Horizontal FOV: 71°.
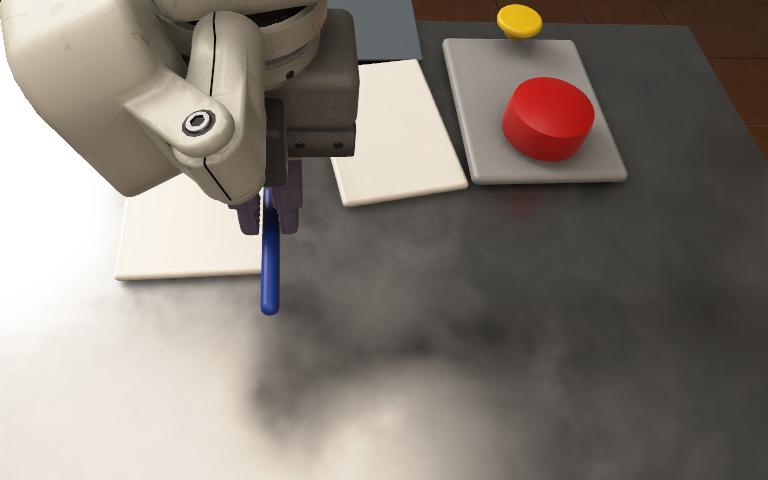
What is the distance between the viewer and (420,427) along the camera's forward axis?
354 millimetres

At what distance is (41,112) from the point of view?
0.495ft

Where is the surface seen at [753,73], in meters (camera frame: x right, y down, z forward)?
(1.222, -0.551, 1.770)

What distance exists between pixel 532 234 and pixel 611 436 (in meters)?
0.162

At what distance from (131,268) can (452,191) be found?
0.849 feet

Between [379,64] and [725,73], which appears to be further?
[725,73]

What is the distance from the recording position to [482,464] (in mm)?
346

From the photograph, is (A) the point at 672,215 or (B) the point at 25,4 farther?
(A) the point at 672,215

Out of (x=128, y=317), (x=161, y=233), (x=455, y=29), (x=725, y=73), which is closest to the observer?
(x=128, y=317)

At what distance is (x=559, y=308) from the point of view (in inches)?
16.11

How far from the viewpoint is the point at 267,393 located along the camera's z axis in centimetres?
35.7

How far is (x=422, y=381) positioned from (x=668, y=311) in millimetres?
204

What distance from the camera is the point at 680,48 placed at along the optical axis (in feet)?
1.932

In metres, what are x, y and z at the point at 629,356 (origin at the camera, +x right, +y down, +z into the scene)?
(0.181, 0.086, 0.394)

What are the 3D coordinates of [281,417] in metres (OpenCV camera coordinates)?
(-0.067, 0.116, 0.349)

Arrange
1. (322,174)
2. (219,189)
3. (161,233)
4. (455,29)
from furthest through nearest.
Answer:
(455,29), (322,174), (161,233), (219,189)

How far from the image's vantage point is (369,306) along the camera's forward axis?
396mm

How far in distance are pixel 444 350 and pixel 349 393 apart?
0.074 m

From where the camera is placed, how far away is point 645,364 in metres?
0.392

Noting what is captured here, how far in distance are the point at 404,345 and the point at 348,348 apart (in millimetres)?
40

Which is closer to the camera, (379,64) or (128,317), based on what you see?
(128,317)

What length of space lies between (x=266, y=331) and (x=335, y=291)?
5.8 centimetres

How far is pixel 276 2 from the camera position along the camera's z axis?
0.180 m
